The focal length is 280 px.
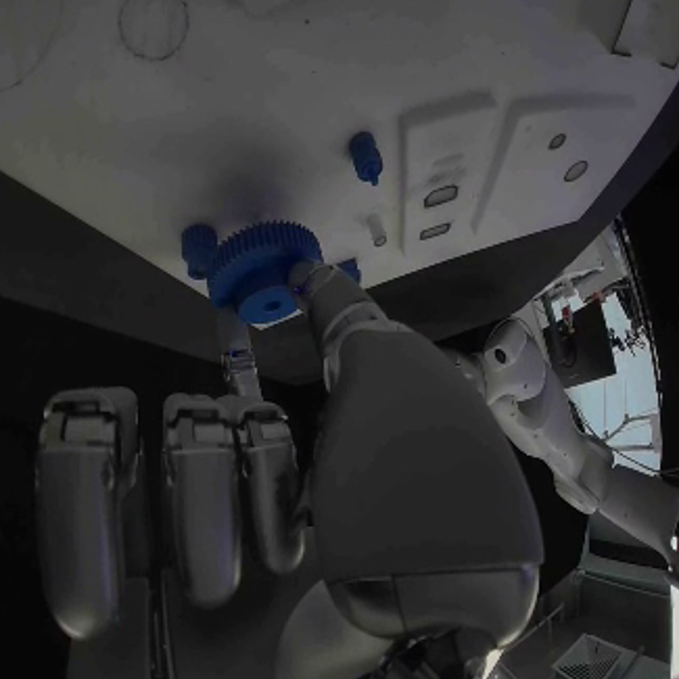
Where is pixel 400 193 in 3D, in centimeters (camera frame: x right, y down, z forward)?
(3.9, -7.4, 16.9)

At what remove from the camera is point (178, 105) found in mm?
83

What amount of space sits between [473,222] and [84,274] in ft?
0.96

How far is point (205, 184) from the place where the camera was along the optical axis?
0.12m

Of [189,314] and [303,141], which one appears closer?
[303,141]

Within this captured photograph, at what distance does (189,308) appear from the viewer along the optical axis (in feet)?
0.74

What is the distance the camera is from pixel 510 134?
0.13m

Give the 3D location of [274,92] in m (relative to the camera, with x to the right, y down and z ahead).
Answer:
(-0.023, -0.080, 0.096)

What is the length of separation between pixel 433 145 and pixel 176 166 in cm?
12.7

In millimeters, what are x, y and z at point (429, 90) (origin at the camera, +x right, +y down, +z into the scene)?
(44, -93, 111)

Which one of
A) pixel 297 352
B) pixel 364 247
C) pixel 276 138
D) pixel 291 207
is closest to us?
pixel 276 138

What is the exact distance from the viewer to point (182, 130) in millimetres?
93

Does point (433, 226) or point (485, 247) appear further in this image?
point (485, 247)

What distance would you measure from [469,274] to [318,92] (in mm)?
287

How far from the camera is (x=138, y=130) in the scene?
83 millimetres

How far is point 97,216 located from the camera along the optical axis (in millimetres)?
105

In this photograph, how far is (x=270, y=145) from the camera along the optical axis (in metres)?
0.12

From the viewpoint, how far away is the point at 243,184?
0.13m

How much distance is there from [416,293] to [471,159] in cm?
20.5

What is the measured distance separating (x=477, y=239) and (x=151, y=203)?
0.846 ft

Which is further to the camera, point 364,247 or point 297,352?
point 297,352

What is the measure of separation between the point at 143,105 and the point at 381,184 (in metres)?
0.13

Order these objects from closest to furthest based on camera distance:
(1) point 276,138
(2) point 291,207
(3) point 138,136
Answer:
(3) point 138,136 < (1) point 276,138 < (2) point 291,207
